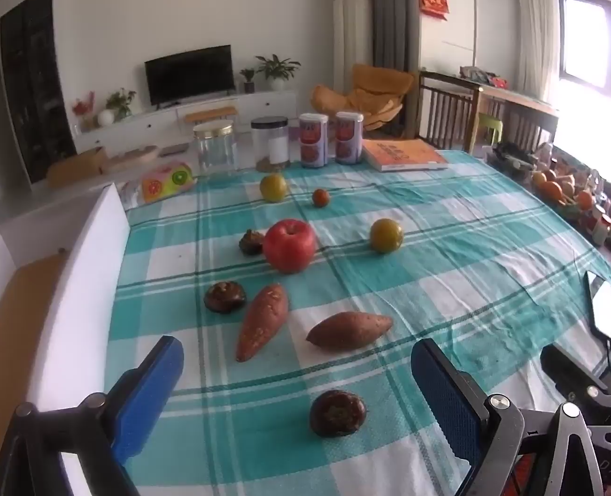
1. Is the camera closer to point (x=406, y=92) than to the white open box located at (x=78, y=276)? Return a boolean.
False
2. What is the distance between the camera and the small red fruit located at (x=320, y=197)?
About 501 millimetres
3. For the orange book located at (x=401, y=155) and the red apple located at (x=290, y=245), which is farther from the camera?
The orange book
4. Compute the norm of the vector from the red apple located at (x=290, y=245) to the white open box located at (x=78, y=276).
About 251 millimetres
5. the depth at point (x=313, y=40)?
About 2430 millimetres
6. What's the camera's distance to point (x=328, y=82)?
About 2734 millimetres
